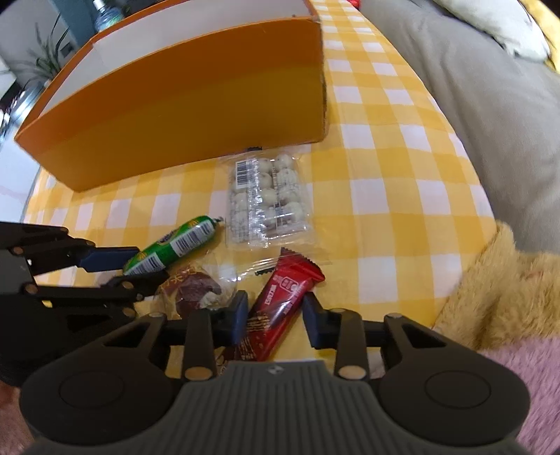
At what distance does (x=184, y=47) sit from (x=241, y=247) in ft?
0.461

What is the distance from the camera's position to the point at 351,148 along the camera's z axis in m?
0.206

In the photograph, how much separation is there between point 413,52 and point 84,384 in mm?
657

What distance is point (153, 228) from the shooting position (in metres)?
0.207

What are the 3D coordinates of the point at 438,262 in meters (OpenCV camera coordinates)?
(0.115, 0.019, 0.161)

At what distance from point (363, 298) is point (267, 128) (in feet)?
0.480

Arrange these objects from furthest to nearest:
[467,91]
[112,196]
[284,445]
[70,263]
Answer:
[467,91] > [112,196] > [70,263] > [284,445]

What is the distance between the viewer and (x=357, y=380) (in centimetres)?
5.4

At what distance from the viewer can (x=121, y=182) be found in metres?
0.236

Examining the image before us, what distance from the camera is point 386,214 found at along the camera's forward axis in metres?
0.180

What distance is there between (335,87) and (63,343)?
0.300 metres

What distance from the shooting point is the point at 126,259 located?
0.179m

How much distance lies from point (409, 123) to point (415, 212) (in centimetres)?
9.8

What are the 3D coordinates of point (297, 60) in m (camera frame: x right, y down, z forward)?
(0.013, -0.112, 0.141)

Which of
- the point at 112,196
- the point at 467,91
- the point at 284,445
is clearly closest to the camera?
the point at 284,445

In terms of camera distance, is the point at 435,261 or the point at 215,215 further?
the point at 215,215

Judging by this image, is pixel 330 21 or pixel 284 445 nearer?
pixel 284 445

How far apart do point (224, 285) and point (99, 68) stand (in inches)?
14.67

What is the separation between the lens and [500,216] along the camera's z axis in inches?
10.51

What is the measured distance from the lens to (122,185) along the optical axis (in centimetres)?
23.4

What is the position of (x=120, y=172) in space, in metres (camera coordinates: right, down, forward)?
(-0.158, -0.064, 0.227)

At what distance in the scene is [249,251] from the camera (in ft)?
0.590

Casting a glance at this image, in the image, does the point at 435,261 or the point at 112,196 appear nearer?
the point at 435,261
